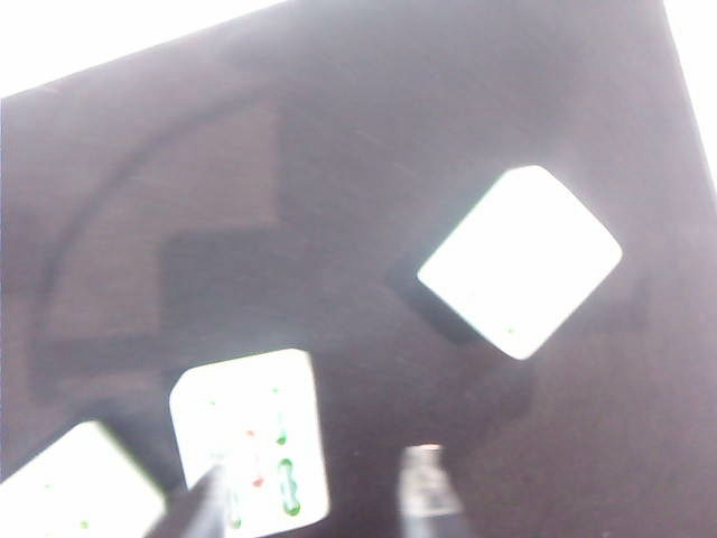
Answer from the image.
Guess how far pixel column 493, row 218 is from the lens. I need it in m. 0.137 meters.
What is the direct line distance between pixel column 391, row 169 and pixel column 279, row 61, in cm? 4.4 centimeters.
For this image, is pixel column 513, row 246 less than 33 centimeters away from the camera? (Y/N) Y.
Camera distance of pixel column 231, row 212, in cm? 14.7 centimeters.
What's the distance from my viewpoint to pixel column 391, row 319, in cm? 15.8 centimeters.
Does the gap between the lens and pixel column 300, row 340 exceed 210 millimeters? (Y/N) N.
